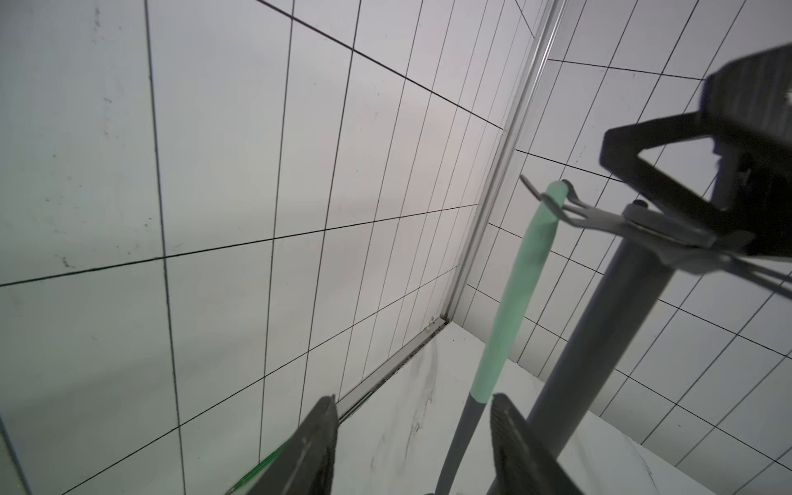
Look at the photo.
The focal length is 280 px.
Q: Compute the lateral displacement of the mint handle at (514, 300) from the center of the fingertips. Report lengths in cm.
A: right by 4.8 centimetres
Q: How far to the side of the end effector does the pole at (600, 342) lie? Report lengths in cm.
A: right by 8.0 centimetres
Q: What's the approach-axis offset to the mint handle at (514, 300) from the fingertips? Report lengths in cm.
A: 4.2 centimetres
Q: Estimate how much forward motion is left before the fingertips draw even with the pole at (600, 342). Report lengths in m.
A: 0.025 metres
